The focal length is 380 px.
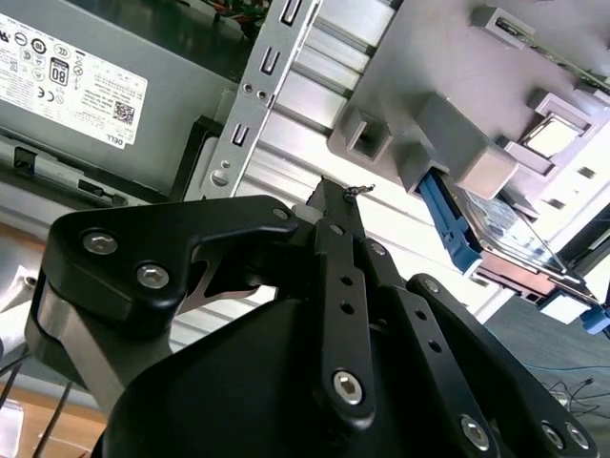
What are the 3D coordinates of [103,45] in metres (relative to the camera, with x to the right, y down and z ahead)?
(-0.096, -0.087, 0.179)

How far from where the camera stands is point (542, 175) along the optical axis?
13.93 inches

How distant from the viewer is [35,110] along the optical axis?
0.20 metres

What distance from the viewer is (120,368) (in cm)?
6.6

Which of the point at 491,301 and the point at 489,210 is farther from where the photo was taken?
the point at 491,301

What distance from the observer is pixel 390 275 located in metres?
0.11

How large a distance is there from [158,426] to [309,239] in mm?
72

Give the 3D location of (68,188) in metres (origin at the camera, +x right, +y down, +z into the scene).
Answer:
(-0.131, -0.021, 0.208)

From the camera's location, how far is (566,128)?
327mm

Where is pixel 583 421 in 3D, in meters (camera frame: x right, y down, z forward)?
(1.429, 0.991, 1.907)

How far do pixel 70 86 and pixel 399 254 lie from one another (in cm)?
34.6

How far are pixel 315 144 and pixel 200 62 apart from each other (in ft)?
0.61

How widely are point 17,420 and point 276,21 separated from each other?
99.9 centimetres

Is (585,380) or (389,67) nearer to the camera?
(389,67)

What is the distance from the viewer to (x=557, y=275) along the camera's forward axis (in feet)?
0.82

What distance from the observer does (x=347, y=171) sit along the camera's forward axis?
1.237ft

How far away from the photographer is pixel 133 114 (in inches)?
7.71

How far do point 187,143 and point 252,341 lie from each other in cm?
14.2

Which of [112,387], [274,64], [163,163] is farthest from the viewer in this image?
[163,163]

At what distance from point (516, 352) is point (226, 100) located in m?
1.88

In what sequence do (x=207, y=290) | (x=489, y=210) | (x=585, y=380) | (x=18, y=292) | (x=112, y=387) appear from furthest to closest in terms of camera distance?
1. (x=585, y=380)
2. (x=18, y=292)
3. (x=489, y=210)
4. (x=207, y=290)
5. (x=112, y=387)

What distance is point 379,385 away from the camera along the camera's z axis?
0.251ft

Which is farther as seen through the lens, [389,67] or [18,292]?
[18,292]
